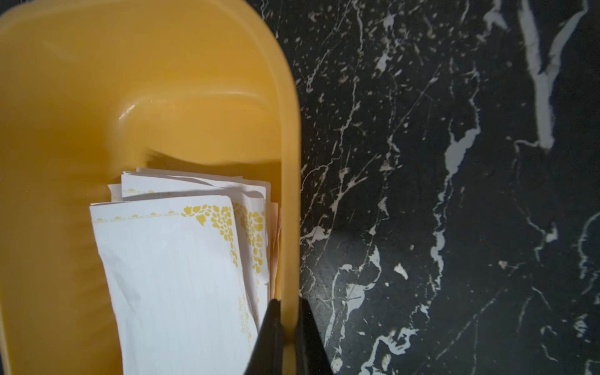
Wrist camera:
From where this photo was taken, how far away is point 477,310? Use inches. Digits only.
5.3
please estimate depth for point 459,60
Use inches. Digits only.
4.9
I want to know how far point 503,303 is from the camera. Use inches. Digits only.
5.2
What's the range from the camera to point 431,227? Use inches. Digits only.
5.3
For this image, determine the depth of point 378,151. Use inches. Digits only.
5.3
